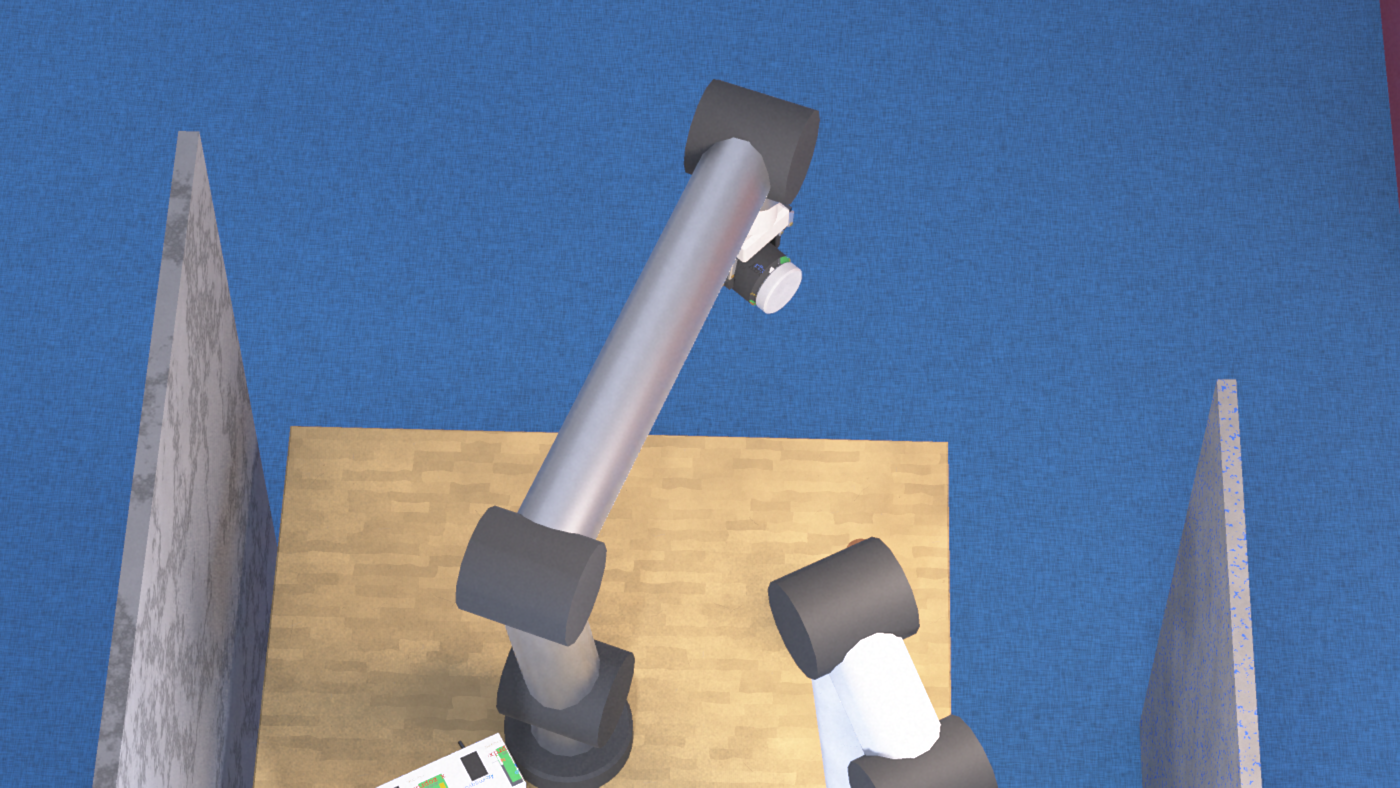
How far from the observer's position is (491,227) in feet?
15.853

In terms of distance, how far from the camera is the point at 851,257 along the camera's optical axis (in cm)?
480.7

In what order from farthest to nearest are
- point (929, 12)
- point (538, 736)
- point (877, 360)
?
point (929, 12), point (877, 360), point (538, 736)

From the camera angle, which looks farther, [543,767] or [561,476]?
[543,767]

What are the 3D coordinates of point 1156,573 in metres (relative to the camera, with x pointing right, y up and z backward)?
(0.572, -0.225, -4.547)

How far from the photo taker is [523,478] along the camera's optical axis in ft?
12.646

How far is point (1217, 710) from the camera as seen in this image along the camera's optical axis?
3.716 m

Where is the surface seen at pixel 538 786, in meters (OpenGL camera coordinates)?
(-0.163, -0.395, -3.649)

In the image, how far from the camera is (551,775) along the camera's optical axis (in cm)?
362.5

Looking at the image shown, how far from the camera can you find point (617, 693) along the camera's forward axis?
3.570 meters

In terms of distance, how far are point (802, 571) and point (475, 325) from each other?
157.8 cm

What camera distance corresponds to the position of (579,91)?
4.956 meters

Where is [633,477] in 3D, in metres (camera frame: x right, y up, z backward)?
(-0.071, -0.089, -3.855)

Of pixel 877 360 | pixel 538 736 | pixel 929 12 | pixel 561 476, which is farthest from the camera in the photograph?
pixel 929 12

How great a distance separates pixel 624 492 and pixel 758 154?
0.461m

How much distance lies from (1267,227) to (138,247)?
1503 mm

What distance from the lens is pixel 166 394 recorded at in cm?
331.1

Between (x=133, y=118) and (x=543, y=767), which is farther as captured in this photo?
(x=133, y=118)

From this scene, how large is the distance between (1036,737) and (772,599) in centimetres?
123.2

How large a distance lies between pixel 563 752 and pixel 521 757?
4.3 cm

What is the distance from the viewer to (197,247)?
11.402 feet

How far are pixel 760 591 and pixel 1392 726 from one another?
103.8cm
